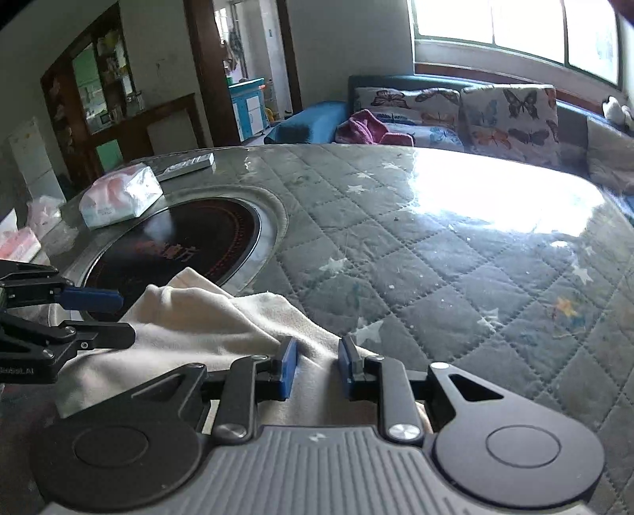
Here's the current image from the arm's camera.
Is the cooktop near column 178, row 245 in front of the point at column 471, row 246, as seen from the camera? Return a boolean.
false

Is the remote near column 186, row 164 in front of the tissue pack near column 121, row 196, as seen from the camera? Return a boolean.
false

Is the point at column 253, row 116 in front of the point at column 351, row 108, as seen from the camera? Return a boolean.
false

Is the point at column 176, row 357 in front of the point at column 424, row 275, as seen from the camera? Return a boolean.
true

